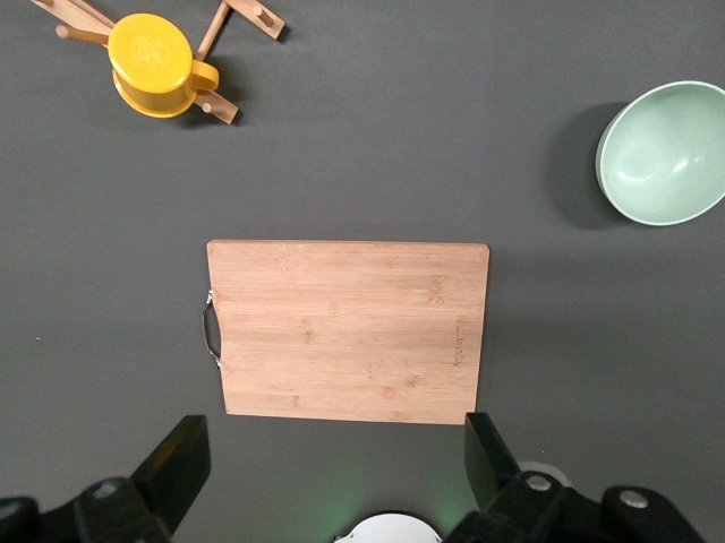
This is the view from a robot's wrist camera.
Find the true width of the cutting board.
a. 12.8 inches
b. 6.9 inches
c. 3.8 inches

a

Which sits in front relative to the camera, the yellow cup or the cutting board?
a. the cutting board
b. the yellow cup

b

